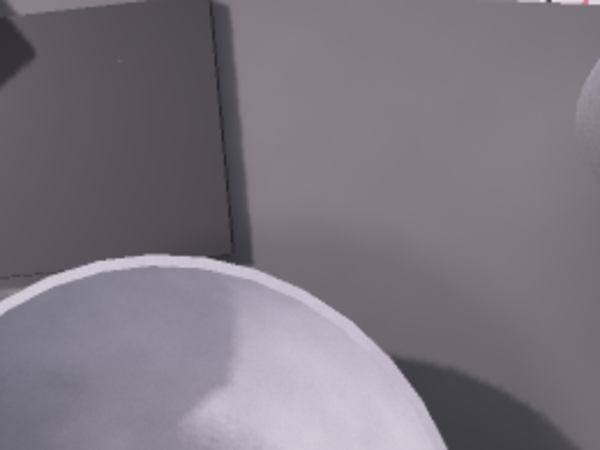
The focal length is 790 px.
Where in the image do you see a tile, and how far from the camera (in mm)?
[93, 137], 262 mm

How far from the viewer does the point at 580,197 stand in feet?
0.843

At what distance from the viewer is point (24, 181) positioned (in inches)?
10.31

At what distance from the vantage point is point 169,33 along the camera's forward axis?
26.3 centimetres

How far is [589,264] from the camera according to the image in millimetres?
255

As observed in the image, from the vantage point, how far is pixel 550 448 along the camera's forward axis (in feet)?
0.823

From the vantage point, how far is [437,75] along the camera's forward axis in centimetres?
26.3

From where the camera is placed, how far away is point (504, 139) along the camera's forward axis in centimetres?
26.0

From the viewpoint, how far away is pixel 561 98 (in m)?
0.260

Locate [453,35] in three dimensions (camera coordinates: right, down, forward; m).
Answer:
(0.051, -0.062, 0.263)
